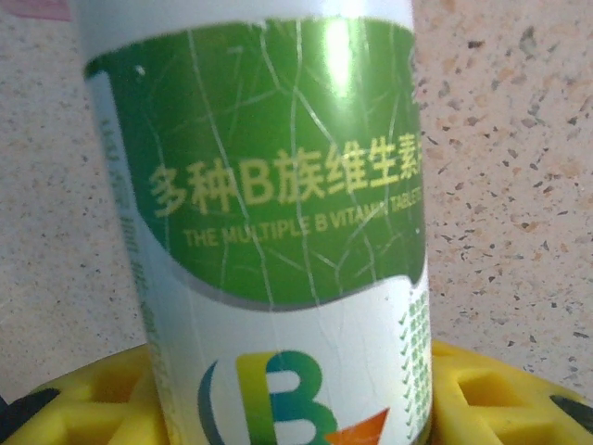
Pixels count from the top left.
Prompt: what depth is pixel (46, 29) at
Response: 5.5 in

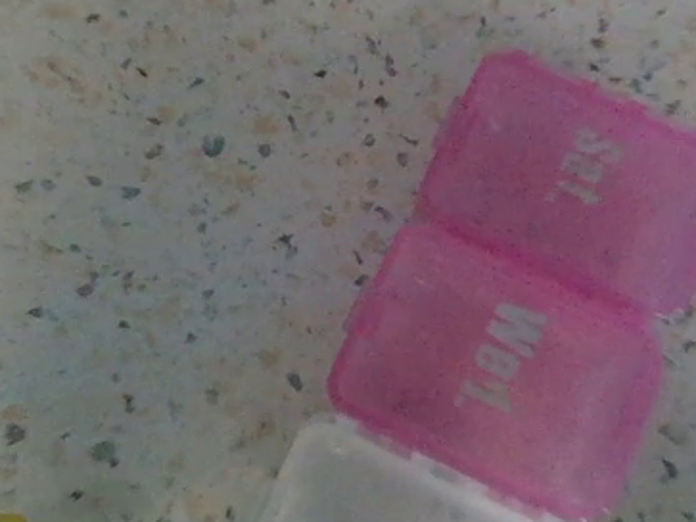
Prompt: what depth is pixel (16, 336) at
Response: 4.7 in

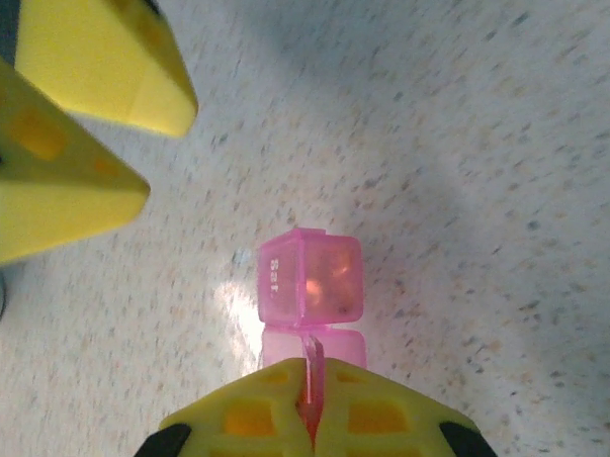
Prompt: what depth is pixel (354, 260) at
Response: 4.7 in

